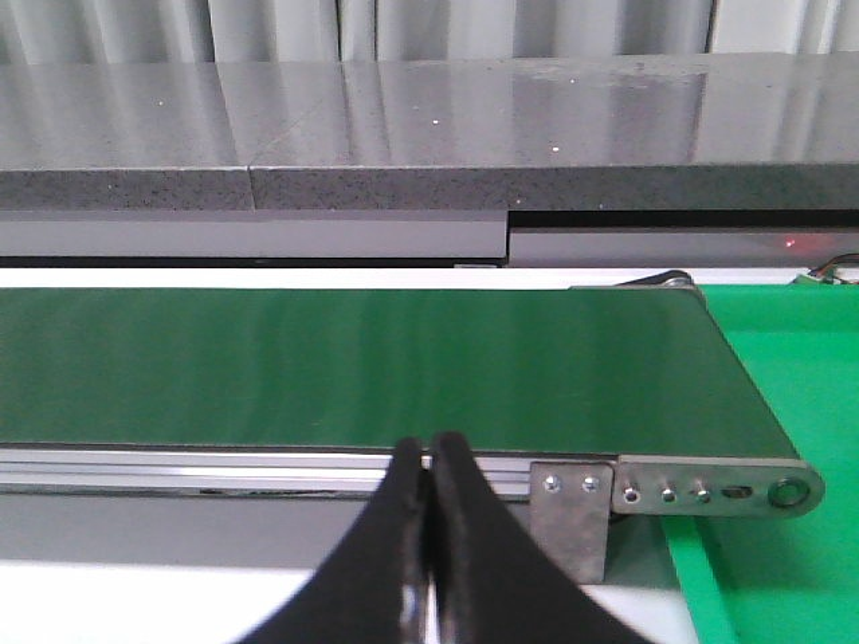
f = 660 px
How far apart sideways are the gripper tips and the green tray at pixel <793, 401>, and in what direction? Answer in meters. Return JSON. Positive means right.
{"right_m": 0.224}
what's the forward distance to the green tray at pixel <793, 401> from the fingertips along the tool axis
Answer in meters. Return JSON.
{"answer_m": 0.271}
